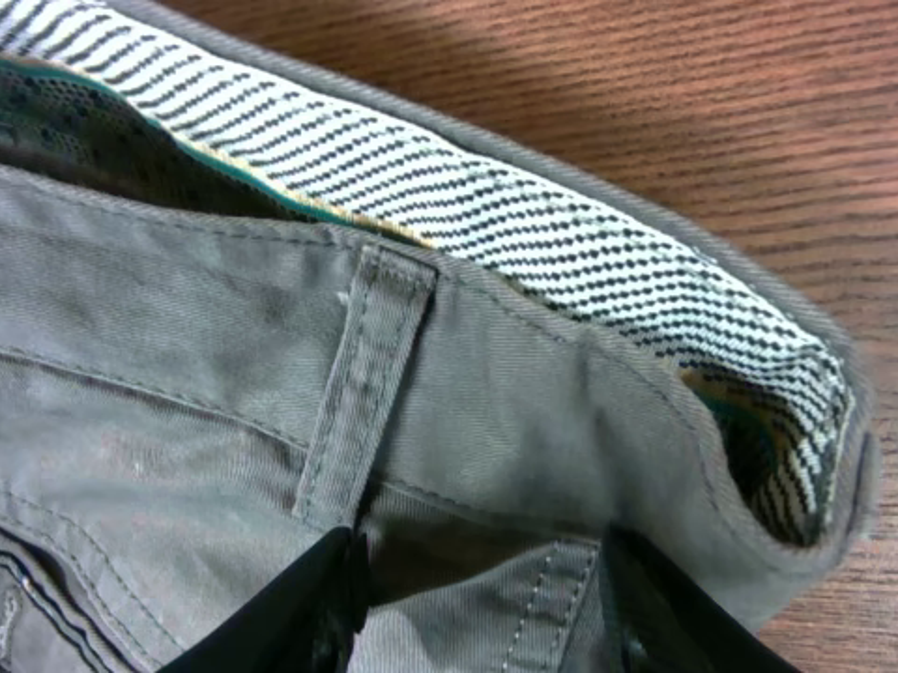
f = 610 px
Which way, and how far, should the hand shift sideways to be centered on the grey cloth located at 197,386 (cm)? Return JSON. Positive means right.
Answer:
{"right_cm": -6.1}
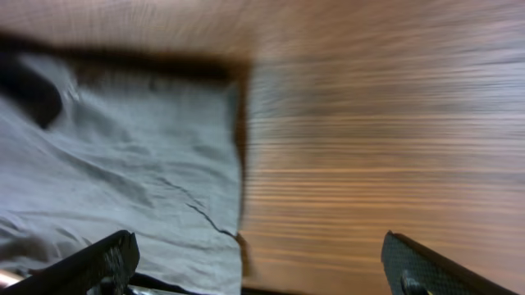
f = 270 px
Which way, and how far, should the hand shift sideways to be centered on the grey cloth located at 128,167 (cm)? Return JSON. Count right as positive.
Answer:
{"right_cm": -8.4}
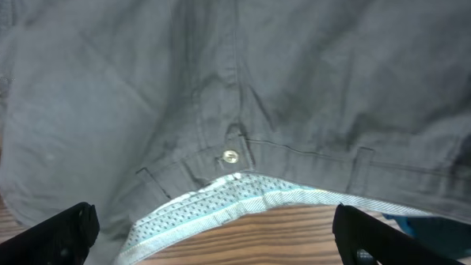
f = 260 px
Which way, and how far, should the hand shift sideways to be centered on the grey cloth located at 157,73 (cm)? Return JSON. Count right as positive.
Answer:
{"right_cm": -5.4}
